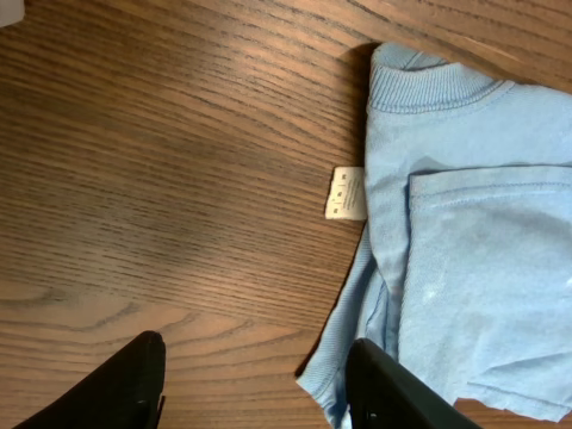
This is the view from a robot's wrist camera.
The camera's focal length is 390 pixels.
Of the spot at pixel (441,354) and the spot at pixel (85,257), the one nearer the lens is the spot at pixel (85,257).
The spot at pixel (16,23) and the spot at pixel (441,354) are 24.2 cm apart.
In the comparison between the spot at pixel (16,23) and the spot at pixel (280,387), the closer to the camera is the spot at pixel (16,23).
The distance from the spot at pixel (85,257) to the spot at pixel (280,387) is 13.8 cm.
The camera is separated from the spot at pixel (538,174) by 19.8 cm.
The spot at pixel (114,167) has a depth from the camera of 16.0 cm.
